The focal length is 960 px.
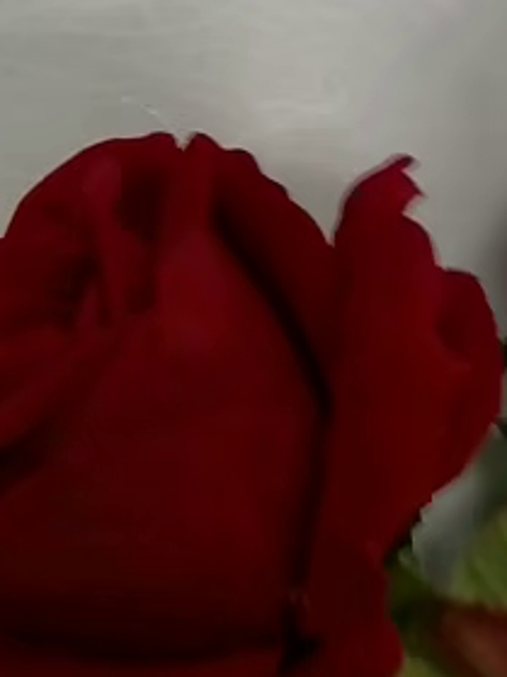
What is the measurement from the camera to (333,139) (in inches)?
6.33

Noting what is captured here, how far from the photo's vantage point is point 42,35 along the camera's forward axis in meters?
0.148

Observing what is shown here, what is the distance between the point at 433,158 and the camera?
165 millimetres

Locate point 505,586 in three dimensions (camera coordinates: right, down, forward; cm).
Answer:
(3.9, 3.9, 15.2)

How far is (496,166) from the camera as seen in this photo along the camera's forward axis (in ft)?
0.550

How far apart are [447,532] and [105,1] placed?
10.9cm

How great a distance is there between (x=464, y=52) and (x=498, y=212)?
0.027 m

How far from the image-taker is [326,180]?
161mm

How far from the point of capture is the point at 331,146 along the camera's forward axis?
0.528 feet

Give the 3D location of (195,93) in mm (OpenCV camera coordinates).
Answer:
(-10, -39, 155)

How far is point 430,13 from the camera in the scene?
0.529ft

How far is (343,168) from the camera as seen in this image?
16.2cm

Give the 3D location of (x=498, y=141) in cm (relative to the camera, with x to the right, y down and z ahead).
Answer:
(4.1, -3.3, 16.7)

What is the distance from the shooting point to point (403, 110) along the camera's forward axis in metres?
0.163
